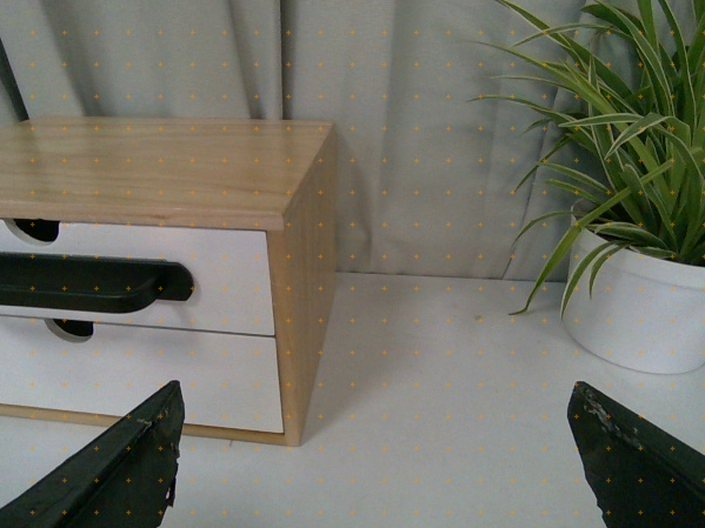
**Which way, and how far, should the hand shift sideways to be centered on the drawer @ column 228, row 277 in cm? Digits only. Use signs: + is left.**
7.3

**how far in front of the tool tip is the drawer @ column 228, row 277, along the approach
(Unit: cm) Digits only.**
18.9

